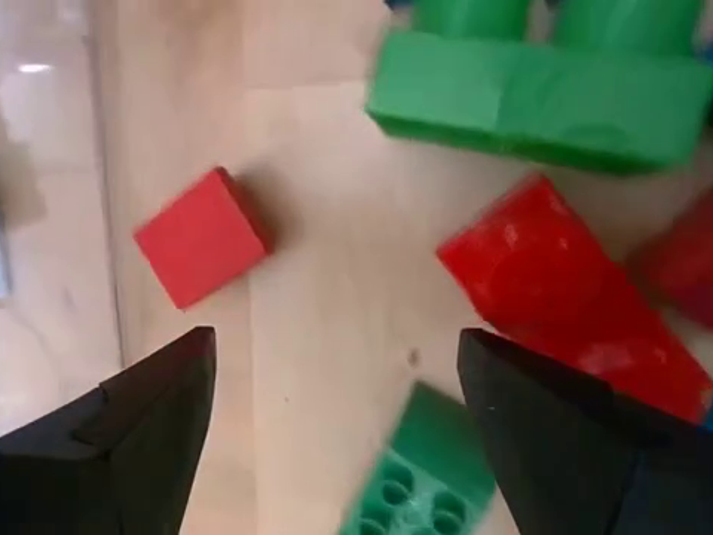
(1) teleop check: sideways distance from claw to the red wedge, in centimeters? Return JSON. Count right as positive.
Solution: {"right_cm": 5.0}
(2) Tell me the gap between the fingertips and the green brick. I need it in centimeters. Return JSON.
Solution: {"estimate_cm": 6.9}
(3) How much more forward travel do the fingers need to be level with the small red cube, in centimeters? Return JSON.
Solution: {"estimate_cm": 4.2}
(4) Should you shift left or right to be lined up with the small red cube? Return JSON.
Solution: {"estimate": "left"}
